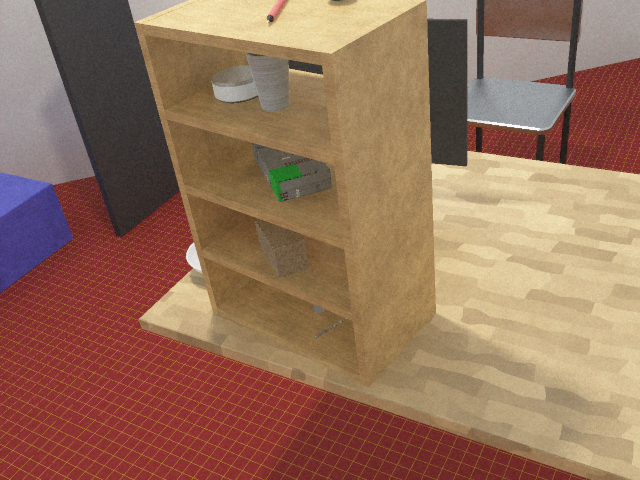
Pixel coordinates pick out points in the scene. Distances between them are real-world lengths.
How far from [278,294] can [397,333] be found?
11.58 inches

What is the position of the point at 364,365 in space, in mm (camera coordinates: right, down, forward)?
(76, 213, 1168)

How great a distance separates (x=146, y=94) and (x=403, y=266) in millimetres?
2247

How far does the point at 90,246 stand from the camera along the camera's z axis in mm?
3107

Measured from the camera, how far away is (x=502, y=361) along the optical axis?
1208mm

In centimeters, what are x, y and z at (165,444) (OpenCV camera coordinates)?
(-47.7, 63.1, 212.2)

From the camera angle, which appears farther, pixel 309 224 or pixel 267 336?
pixel 267 336

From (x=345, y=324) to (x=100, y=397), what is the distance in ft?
4.380

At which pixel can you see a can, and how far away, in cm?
[234,85], 111.7 cm

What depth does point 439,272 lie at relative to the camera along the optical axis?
1433 mm

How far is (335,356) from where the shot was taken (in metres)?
1.242

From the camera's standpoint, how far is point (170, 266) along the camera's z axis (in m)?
2.904

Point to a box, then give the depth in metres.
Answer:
[291, 173], 1.142 metres

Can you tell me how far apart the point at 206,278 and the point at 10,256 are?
6.157 ft

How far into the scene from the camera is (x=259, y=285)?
1440 mm

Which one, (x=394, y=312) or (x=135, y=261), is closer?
(x=394, y=312)

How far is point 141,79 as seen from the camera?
10.011 ft

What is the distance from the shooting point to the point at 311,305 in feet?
4.485

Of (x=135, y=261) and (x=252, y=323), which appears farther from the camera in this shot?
(x=135, y=261)
